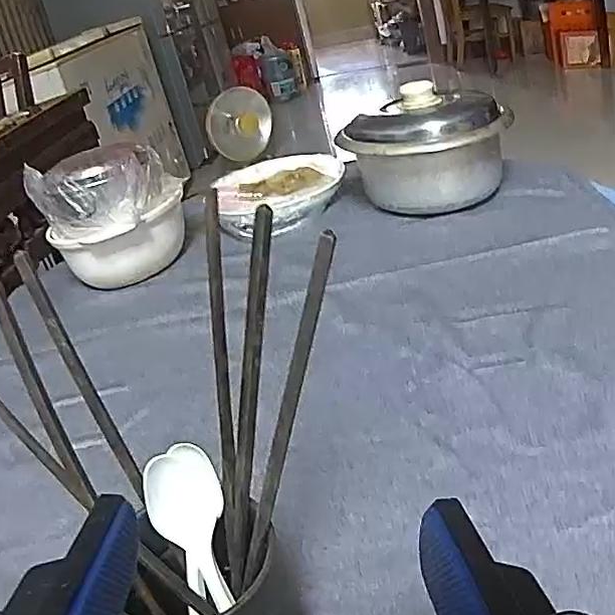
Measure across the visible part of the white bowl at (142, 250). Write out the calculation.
Real size ≈ 15.4 cm
Edges: (68, 265), (182, 218)
Size in pixels = √((182 - 68)² + (265 - 218)²) = 123 px
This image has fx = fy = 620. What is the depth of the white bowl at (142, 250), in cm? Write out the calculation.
Depth = focal length · real size / size in pixels = 620 · 15.4 / 123 = 77.6 cm
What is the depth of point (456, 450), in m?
0.40
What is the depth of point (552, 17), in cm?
348.5
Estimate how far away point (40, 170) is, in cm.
98.4
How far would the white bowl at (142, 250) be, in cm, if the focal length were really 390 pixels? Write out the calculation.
Depth = focal length · real size / size in pixels = 390 · 15.4 / 123 = 48.8 cm
